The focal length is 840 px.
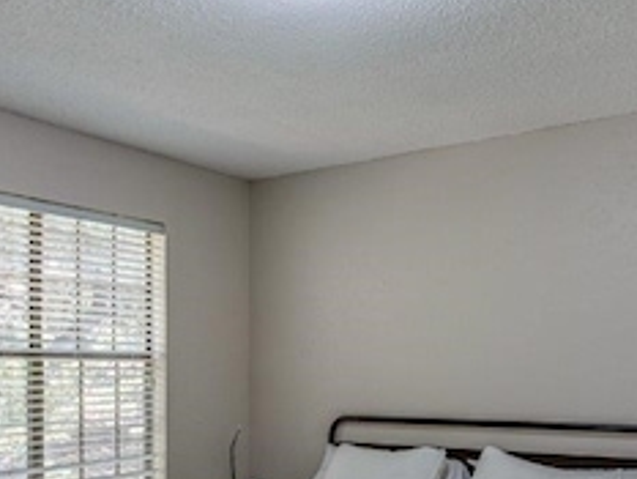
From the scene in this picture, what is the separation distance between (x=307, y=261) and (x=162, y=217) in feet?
2.96

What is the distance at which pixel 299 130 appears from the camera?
4.22 m

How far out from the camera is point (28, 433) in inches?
150

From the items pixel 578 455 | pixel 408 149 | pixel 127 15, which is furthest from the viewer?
pixel 408 149

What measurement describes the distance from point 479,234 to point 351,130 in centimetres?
85

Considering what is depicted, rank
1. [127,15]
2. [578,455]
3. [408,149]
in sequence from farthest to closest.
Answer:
[408,149] → [578,455] → [127,15]

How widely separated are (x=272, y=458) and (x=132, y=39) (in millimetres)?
2787

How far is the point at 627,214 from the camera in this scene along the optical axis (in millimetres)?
3946

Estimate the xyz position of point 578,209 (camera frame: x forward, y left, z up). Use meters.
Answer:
(4.08, -1.23, 0.12)

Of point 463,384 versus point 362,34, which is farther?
point 463,384

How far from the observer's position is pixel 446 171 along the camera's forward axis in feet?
14.9

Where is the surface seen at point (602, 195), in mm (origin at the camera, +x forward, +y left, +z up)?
(4023, -1327, 185)

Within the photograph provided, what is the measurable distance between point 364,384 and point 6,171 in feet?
7.13

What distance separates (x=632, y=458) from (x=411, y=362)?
48.7 inches

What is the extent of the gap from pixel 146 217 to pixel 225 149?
0.56 metres

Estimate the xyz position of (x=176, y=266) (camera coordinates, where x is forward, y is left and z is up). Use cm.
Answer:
(469, 80, -17)

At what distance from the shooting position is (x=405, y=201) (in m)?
4.65

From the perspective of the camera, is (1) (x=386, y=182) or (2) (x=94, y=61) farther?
(1) (x=386, y=182)

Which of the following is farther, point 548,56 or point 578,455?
point 578,455

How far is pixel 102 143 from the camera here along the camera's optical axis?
14.2 ft

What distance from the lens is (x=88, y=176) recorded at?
13.9 feet

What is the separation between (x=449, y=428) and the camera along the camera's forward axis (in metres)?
4.28

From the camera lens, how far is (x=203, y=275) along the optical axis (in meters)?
4.87
